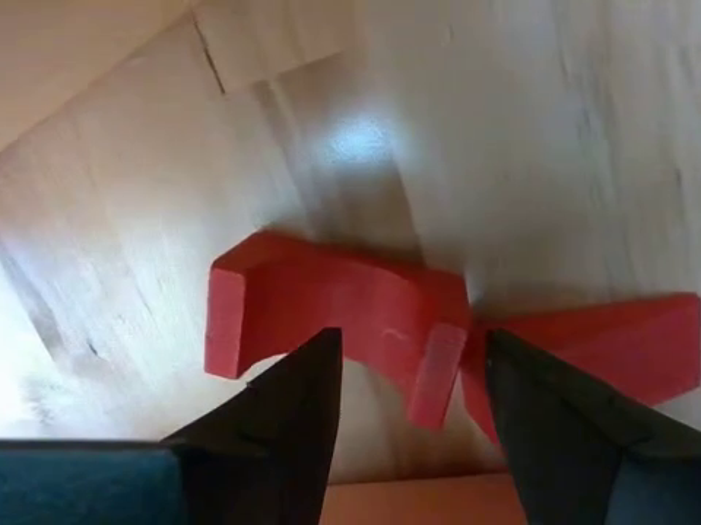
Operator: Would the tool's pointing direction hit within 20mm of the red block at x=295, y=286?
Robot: nope
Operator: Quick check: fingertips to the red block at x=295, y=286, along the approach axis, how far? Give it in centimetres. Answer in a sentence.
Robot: In the pointing direction, the distance still to close between the jaws and the red block at x=295, y=286 is 0.9cm.
